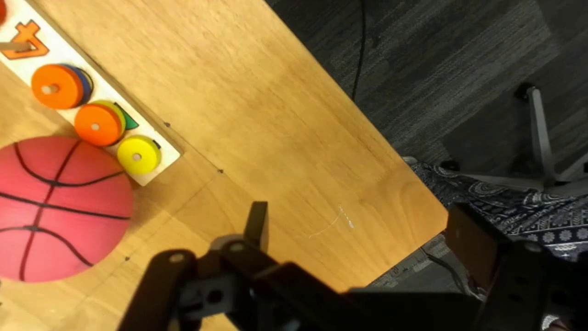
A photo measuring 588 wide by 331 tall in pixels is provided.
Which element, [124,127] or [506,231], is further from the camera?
[506,231]

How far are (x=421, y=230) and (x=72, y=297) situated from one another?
413 millimetres

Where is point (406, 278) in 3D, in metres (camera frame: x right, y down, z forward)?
(0.536, 0.536, 1.626)

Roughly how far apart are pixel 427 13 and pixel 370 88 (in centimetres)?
30.5

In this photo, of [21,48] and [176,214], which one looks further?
[176,214]

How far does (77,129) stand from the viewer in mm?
287

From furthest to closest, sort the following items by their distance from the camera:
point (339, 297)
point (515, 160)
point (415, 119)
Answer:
point (515, 160)
point (415, 119)
point (339, 297)

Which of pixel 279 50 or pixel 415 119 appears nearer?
pixel 279 50

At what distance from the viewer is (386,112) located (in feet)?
4.194

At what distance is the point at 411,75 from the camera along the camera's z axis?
122.5 centimetres

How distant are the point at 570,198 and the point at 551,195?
0.047 m

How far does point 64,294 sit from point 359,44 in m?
1.086

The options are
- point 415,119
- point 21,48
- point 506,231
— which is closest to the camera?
point 21,48

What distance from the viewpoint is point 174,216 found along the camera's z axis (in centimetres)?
36.2

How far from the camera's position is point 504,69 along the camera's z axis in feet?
4.042

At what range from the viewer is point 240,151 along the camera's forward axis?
0.337 metres

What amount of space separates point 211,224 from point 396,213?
0.205 meters

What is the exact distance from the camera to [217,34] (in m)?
0.294

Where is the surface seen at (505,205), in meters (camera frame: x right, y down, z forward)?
(0.689, 0.124, 1.110)

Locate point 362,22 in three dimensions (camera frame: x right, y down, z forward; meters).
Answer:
(0.227, -0.490, 1.140)

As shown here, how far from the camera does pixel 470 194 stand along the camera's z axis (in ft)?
3.804

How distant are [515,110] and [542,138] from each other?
152 millimetres

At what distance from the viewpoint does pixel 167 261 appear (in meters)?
0.105
